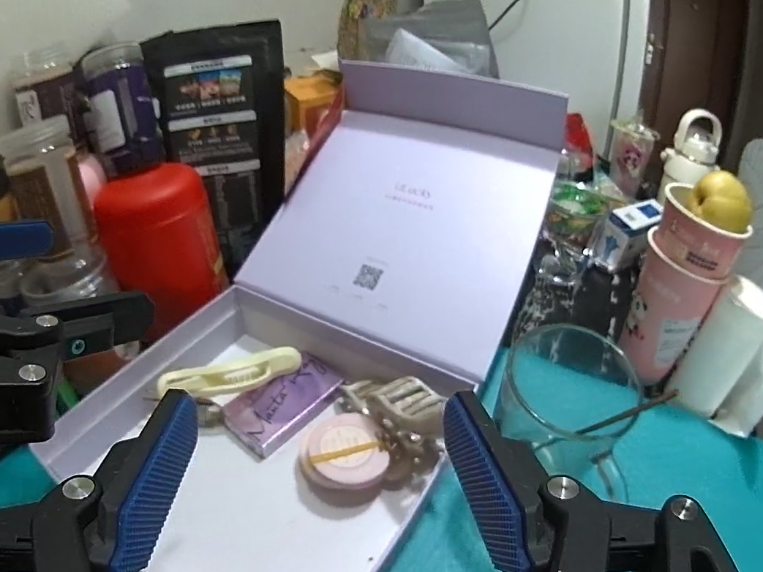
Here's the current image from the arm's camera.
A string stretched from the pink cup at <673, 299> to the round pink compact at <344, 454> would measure 28 centimeters.
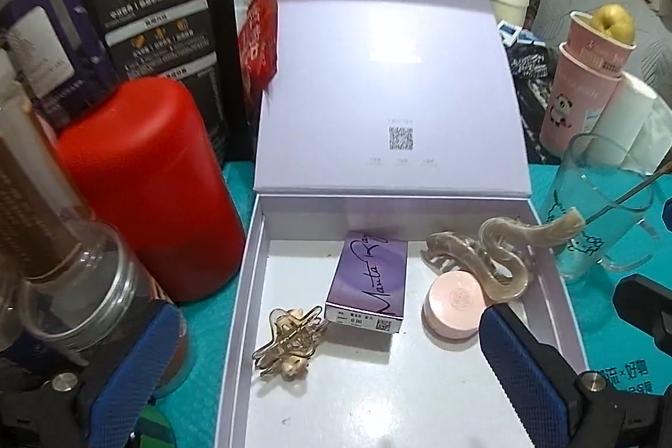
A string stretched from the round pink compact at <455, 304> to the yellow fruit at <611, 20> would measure 33 centimeters.
